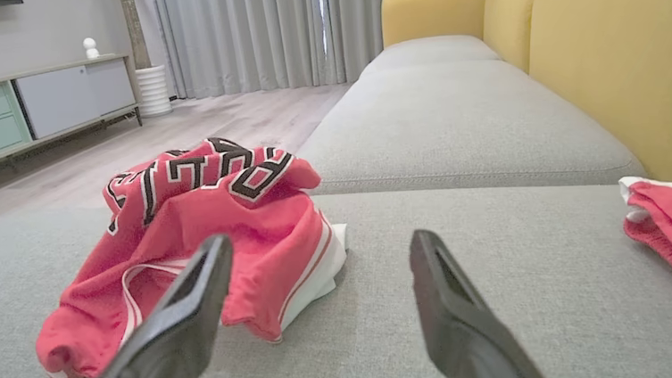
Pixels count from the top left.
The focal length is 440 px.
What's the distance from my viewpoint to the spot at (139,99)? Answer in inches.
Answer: 125.6
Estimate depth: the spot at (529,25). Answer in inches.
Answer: 60.2
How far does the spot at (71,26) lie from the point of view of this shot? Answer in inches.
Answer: 114.2
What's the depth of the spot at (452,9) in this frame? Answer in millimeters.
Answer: 2603
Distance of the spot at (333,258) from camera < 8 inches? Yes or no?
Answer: No
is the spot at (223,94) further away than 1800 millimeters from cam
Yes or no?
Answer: Yes
